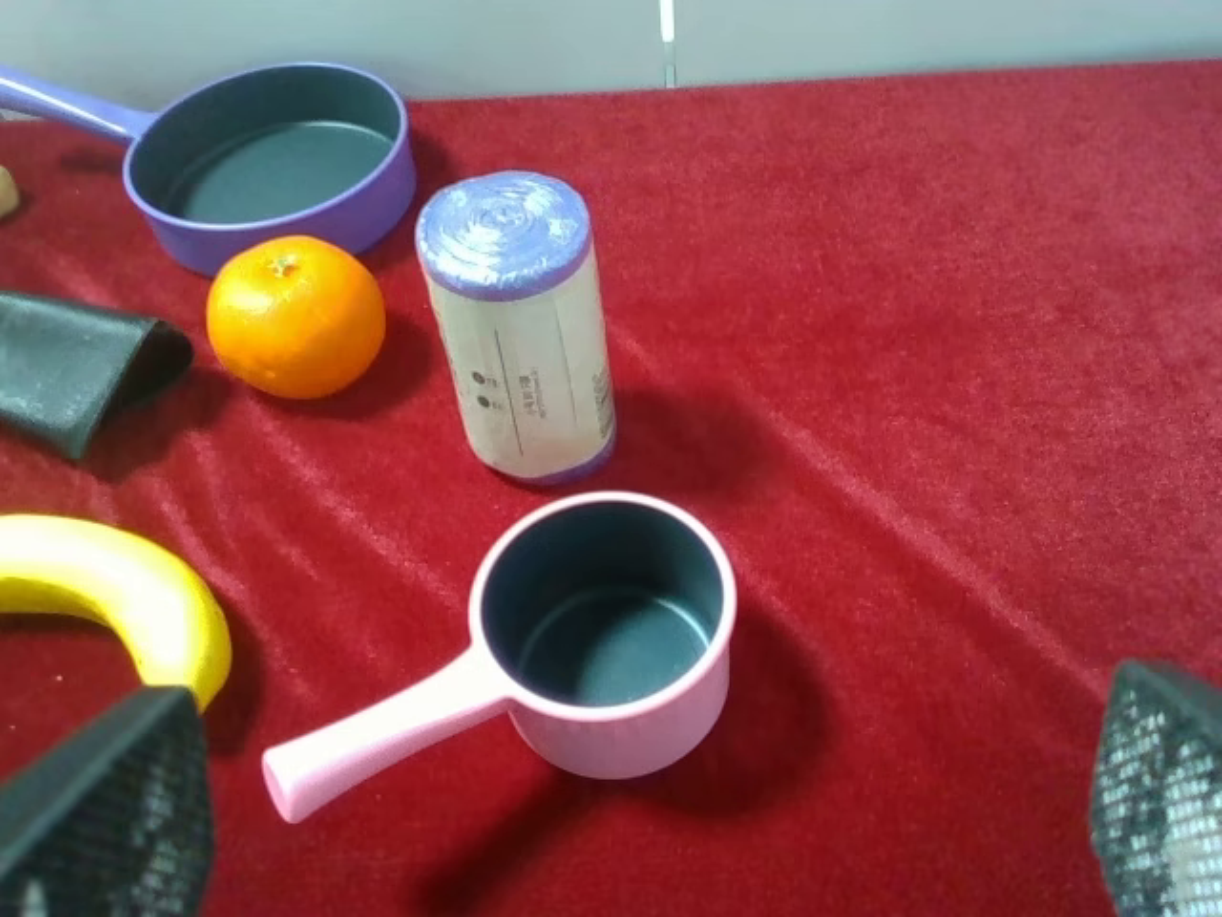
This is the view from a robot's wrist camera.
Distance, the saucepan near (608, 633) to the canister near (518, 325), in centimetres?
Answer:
11.7 cm
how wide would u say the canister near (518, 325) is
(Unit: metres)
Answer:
0.060 m
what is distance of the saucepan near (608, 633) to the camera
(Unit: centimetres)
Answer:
42.3 cm
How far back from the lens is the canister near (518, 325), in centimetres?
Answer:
40.3 cm
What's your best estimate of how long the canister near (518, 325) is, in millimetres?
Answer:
121 mm
